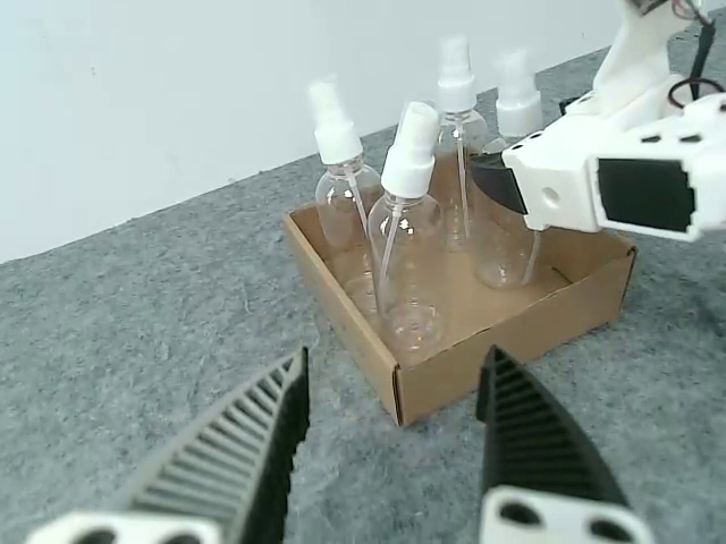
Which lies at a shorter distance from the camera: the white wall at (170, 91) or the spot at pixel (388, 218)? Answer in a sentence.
Of the white wall at (170, 91) and the spot at pixel (388, 218), the shallower in depth is the spot at pixel (388, 218).
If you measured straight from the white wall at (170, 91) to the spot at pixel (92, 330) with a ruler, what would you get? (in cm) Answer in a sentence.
The vector from the white wall at (170, 91) to the spot at pixel (92, 330) has a length of 19.5cm.
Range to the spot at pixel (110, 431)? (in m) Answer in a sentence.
The depth of the spot at pixel (110, 431) is 0.274m.
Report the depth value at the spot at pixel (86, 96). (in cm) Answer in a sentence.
The spot at pixel (86, 96) lies at roughly 38.1cm from the camera.
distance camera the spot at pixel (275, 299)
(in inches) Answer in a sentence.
From the lens, the spot at pixel (275, 299) is about 12.7in away.
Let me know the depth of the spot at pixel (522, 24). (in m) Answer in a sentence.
The camera is separated from the spot at pixel (522, 24) by 0.501m.
